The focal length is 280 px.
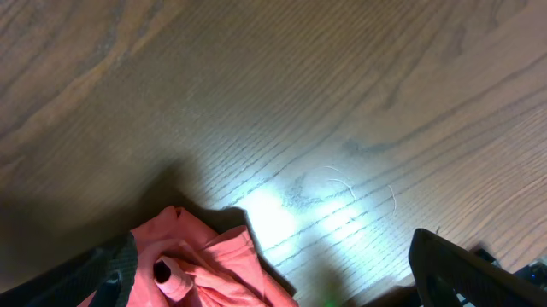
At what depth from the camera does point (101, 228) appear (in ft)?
0.92

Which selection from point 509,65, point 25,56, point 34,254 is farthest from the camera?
point 34,254

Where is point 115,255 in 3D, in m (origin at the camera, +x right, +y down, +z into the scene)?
(-0.047, 0.031, 0.083)

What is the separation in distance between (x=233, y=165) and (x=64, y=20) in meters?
0.18

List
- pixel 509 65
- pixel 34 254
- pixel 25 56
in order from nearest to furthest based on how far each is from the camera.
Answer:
pixel 25 56 < pixel 509 65 < pixel 34 254

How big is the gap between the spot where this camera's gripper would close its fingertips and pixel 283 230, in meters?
0.20

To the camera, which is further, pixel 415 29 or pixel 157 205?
pixel 157 205

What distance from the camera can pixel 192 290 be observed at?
0.25 m

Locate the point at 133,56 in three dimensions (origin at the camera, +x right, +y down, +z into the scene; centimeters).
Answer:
(-11.6, -8.1, 23.3)

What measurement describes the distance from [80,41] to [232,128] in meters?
0.14

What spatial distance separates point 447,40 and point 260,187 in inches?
8.51

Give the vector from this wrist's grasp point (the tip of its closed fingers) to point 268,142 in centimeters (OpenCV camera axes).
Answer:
(-0.2, -4.4, 16.8)

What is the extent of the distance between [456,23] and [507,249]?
0.26 meters

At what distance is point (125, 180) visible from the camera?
26.6 centimetres

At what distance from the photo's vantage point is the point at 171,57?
0.772 feet

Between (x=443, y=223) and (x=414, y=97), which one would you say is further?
(x=443, y=223)

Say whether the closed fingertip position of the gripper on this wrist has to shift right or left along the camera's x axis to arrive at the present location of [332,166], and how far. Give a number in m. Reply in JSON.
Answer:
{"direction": "right", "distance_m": 0.061}

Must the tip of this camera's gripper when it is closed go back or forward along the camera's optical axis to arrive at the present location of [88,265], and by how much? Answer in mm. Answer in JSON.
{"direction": "back", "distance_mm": 23}

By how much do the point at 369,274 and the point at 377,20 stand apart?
0.27m

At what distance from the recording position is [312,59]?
24.2 cm

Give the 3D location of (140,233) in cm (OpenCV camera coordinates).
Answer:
(-12.2, 7.6, 25.9)

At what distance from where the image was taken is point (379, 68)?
24.7 centimetres

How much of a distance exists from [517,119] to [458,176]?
7.6 centimetres

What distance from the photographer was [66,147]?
253 millimetres

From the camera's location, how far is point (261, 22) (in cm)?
23.1

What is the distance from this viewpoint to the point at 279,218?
0.29 meters
